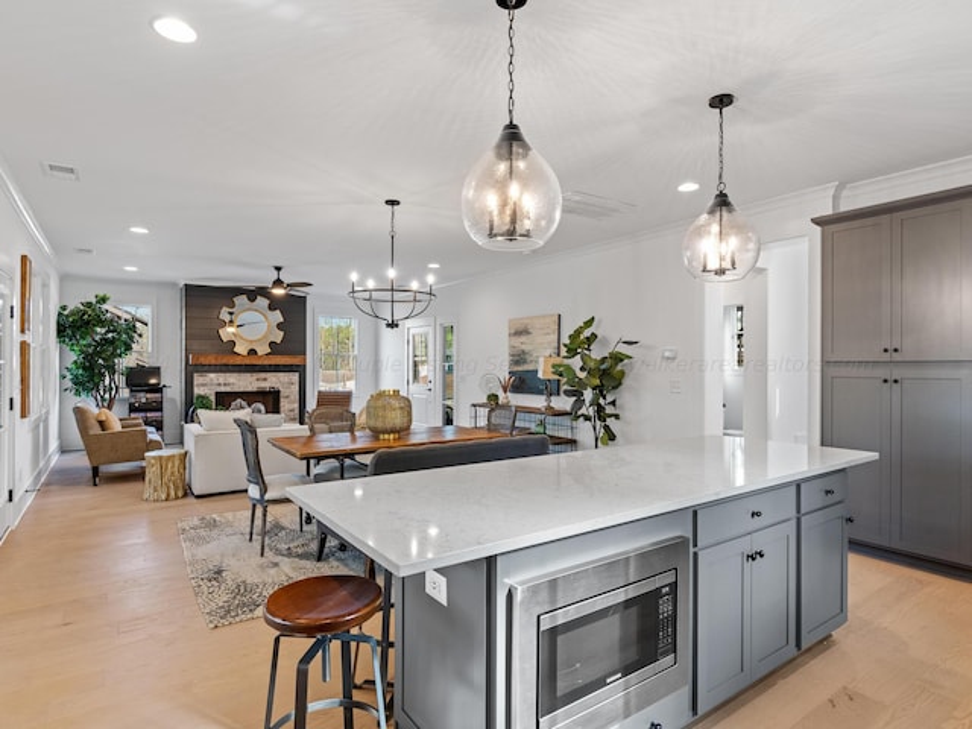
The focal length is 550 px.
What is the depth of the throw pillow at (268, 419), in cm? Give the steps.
Opposite edges: (249, 420), (284, 421)
Real size ≈ 35.6 cm
Size in the image = √((284 - 249)² + (421 - 420)²) = 35 px
Depth = focal length × real size / size in the image = 550 × 35.6 / 35 = 559.4 cm
